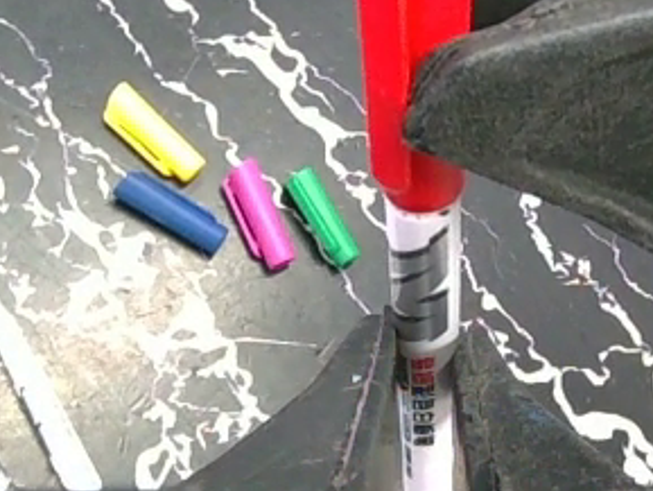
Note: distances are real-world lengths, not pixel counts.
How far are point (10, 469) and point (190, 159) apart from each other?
0.121m

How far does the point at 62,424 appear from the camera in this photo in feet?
0.969

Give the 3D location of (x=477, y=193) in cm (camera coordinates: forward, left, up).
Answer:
(38.3, -6.6, 2.3)

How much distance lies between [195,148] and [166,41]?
0.151 feet

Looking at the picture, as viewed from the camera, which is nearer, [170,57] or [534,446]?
[534,446]

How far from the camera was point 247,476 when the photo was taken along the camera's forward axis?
0.085 metres

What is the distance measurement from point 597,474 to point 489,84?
0.133ft

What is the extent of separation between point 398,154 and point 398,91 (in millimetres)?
11

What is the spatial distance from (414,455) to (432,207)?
0.193ft

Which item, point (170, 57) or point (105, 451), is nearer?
point (105, 451)

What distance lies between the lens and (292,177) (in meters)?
0.347

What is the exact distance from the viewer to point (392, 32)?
3.59 inches

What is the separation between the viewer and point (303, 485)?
0.272ft

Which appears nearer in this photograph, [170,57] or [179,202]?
[179,202]

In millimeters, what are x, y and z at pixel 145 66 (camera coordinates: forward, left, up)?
(352, 69, 69)

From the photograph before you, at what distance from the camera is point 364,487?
3.68 inches

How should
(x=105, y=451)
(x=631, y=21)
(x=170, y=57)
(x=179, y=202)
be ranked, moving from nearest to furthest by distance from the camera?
(x=631, y=21) → (x=105, y=451) → (x=179, y=202) → (x=170, y=57)

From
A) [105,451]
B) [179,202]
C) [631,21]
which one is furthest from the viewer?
[179,202]

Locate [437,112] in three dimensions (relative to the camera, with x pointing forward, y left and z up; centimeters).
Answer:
(9.3, -1.2, 1.4)

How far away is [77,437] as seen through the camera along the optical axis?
30.3cm

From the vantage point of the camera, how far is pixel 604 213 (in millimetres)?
104

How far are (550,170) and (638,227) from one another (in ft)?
0.047

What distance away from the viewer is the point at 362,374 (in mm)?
118
